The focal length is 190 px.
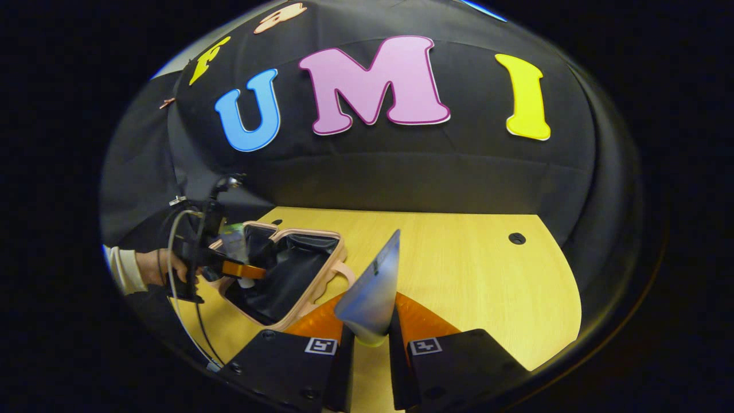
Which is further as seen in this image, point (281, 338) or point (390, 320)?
point (390, 320)

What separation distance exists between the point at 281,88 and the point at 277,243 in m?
0.53

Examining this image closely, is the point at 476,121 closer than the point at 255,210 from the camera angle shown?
Yes

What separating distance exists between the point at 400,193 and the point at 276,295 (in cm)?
46.2

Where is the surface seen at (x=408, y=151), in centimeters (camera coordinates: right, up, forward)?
(10.2, 17.7, 44.4)

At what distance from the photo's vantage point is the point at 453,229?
0.49 meters

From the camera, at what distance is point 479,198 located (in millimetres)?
484

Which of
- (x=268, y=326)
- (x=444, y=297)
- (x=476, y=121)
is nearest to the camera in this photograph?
(x=268, y=326)

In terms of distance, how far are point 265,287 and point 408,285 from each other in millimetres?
338

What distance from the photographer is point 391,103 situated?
365 mm

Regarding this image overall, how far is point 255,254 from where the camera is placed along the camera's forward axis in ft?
1.37

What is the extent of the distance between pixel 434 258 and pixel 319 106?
52.5cm

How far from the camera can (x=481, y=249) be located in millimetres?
395

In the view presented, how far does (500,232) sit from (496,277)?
0.620ft

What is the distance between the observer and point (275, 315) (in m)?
0.29

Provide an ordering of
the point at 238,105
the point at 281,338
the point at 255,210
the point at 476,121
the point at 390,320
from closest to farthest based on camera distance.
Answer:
1. the point at 281,338
2. the point at 390,320
3. the point at 476,121
4. the point at 238,105
5. the point at 255,210

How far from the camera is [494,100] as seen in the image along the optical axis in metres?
0.29

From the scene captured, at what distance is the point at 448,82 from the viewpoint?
295 mm

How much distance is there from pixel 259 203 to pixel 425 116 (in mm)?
805

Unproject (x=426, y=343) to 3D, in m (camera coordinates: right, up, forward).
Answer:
(0.027, -0.068, 0.061)

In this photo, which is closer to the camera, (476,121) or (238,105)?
(476,121)

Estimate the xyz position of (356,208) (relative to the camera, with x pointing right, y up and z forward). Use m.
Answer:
(-0.041, 0.013, 0.647)

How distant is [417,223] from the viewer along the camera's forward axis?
549 millimetres
